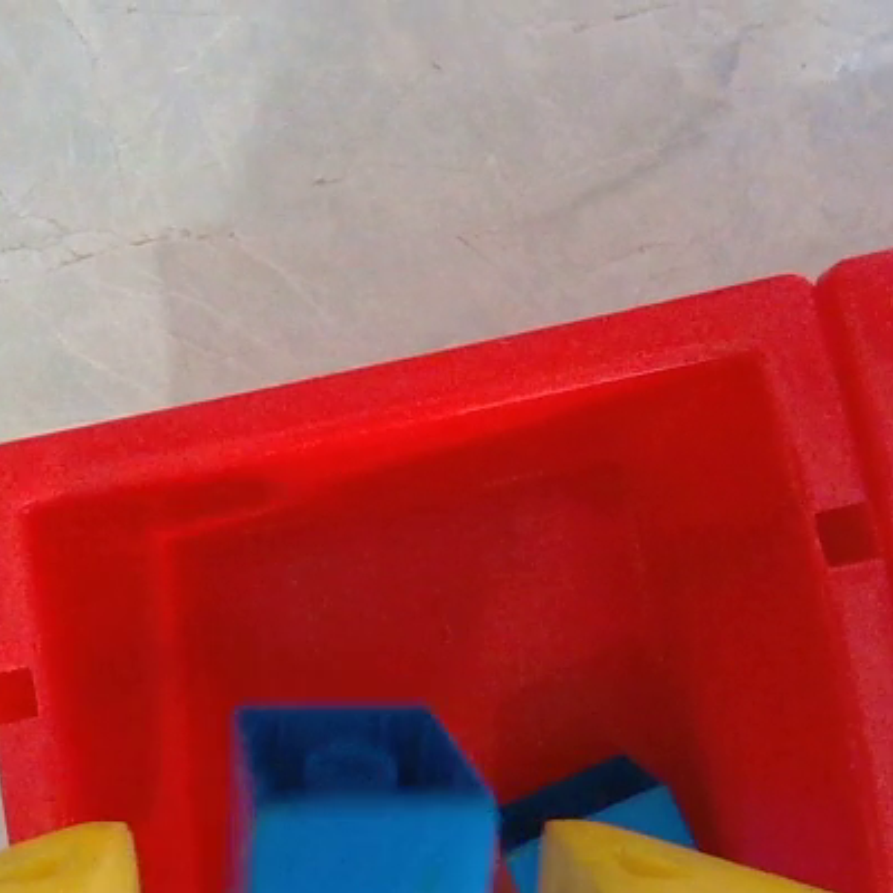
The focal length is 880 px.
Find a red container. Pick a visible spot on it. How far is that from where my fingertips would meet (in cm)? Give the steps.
Where the fingertips would meet: pixel (336, 870), depth ≈ 9.3 cm
Red container: pixel (588, 541), depth ≈ 18.7 cm
Ahead = object depth - fingertip depth = 18.7 - 9.3 = 9.4 cm
Right of the fingertips ≈ 5.4 cm
Down from the fingertips ≈ -3.5 cm
Total distance = √(ahead² + right² + down²) = √(9.4² + 5.4² + (-3.5)²) = 11.4 cm
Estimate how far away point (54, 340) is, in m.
0.205
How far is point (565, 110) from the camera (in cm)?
19.6
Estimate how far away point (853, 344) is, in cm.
11.1
